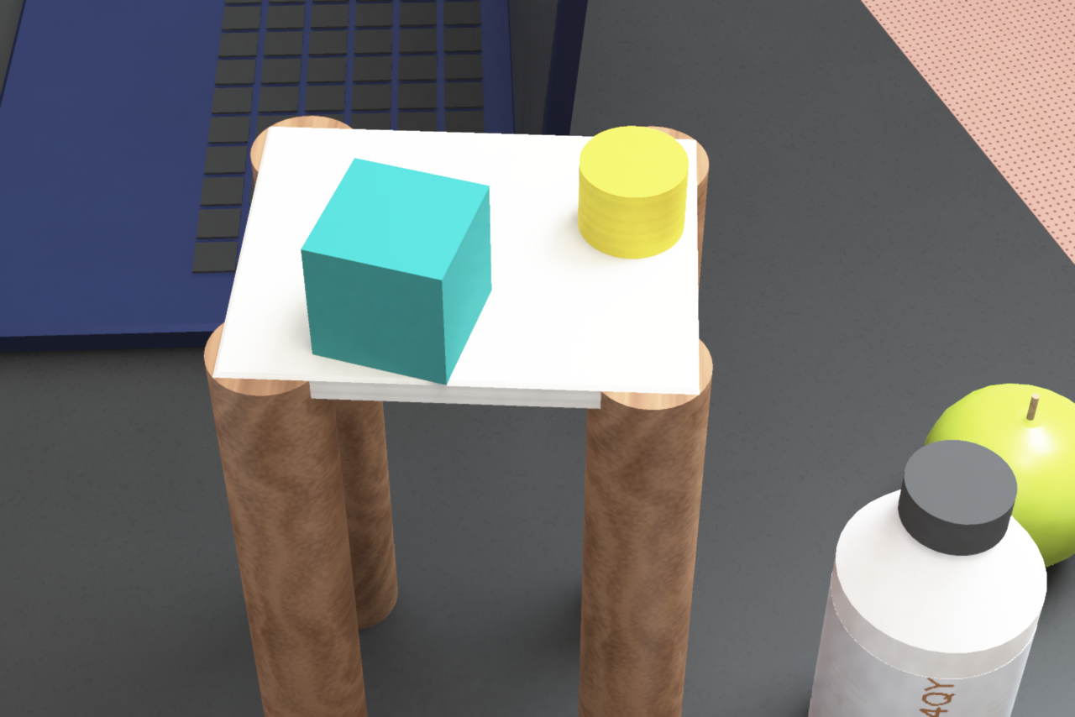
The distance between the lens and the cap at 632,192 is 47.9 centimeters.
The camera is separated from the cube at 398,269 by 44.1 centimeters.
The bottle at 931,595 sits 53.7 centimeters from the camera.
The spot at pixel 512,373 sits 46.5 centimeters from the camera.
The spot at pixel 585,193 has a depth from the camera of 48.6 centimeters.
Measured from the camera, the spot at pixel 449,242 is 44.7 centimeters away.
